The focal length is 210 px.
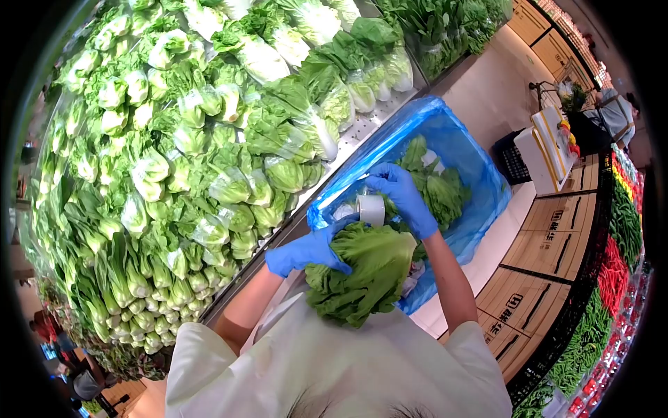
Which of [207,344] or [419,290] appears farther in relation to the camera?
[419,290]

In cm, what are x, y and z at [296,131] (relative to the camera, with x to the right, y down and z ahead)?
(-8.9, -20.6, 50.0)

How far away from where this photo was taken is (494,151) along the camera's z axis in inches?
51.82

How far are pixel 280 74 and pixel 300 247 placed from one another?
0.446 meters

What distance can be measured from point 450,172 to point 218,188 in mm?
803

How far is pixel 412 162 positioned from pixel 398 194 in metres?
0.507

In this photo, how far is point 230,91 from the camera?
1.353ft

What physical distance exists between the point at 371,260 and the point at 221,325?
0.928 feet

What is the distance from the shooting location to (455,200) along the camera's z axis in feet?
2.186

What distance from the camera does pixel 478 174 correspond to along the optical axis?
25.69 inches

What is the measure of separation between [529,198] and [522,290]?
88.5cm

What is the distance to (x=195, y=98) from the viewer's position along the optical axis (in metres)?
0.345

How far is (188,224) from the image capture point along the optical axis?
0.437m

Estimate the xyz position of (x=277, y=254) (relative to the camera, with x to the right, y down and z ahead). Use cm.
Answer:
(-9.2, 6.8, 34.5)

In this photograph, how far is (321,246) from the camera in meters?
0.323

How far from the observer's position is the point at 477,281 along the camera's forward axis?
1.384 m

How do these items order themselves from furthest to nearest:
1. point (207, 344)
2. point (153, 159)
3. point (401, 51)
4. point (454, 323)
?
point (401, 51) → point (153, 159) → point (454, 323) → point (207, 344)

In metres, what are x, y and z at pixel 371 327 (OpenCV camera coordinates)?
(0.066, 0.191, 0.322)

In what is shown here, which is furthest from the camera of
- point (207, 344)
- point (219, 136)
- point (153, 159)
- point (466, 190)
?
point (466, 190)

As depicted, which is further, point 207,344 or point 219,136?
point 219,136

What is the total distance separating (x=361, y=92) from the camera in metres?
0.561

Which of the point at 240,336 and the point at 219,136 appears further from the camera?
the point at 219,136

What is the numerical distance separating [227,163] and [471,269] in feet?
6.091
